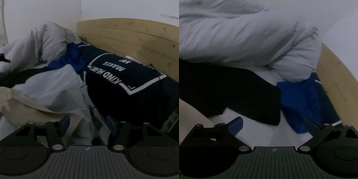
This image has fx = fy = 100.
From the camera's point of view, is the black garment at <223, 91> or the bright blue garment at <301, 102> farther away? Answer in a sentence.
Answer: The bright blue garment is more distant.
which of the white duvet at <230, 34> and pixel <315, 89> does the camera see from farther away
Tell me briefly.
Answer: pixel <315, 89>
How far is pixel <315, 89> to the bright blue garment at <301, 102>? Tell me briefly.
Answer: About 183 mm.
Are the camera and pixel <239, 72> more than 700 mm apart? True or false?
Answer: False
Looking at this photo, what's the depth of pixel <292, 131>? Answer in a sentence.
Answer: It's roughly 363 mm from the lens.
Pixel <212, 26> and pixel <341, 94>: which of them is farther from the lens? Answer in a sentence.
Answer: Pixel <341, 94> is further.
